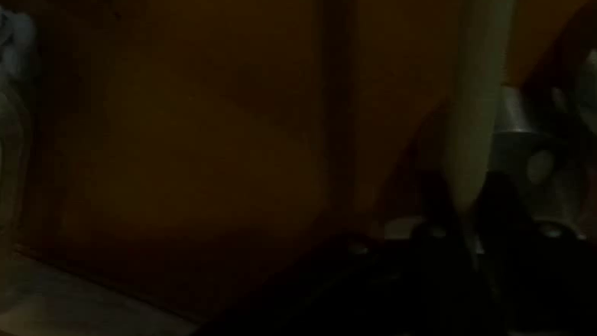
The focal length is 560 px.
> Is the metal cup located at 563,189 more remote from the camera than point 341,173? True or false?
false
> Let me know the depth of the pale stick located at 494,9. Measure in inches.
4.7 inches
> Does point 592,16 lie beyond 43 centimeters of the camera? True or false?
false
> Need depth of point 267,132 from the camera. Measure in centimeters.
25.7 centimeters
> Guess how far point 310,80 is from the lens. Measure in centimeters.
23.7 centimeters
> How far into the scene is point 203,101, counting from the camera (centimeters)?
24.9 centimeters
